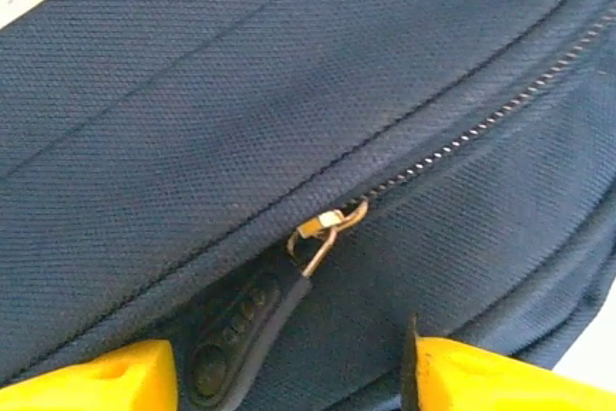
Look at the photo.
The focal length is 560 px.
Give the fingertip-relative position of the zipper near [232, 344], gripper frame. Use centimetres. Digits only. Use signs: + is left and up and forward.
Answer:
[+1.0, +0.4, +0.0]
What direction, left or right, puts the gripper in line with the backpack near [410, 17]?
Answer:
right
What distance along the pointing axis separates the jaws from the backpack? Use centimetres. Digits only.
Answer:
2.4
